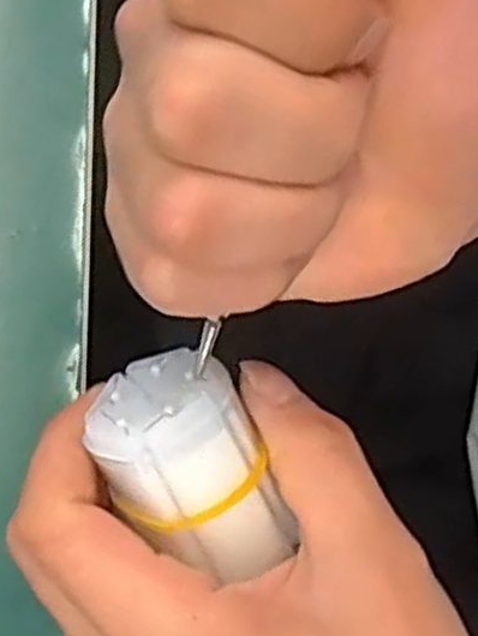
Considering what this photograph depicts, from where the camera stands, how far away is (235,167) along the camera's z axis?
158 millimetres

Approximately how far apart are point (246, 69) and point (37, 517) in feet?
0.377

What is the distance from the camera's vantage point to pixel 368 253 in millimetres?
209

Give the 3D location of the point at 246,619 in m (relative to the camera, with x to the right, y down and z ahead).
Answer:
(0.001, 0.067, 0.203)

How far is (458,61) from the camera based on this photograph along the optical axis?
0.175 m

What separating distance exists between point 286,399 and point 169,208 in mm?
85

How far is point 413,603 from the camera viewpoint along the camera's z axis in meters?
0.212

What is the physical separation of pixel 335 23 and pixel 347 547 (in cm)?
11.7

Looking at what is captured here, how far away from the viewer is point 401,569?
0.213m

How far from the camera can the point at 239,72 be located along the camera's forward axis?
0.490 ft

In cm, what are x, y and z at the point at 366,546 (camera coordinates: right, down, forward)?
(2.8, 5.2, 21.1)

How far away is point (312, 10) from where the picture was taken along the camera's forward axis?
0.148 metres

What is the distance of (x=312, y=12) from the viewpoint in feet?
0.486

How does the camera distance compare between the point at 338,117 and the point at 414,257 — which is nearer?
the point at 338,117

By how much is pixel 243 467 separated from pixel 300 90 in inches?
3.88

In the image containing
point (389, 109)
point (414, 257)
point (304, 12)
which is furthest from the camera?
point (414, 257)

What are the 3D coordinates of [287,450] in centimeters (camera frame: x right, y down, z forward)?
(1.1, 3.2, 22.0)

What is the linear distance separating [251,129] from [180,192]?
0.016 meters

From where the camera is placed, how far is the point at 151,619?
0.650 ft

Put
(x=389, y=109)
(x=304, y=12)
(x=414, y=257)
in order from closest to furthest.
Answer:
(x=304, y=12)
(x=389, y=109)
(x=414, y=257)

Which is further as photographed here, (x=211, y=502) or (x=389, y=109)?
(x=211, y=502)

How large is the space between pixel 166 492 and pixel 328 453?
0.131 feet
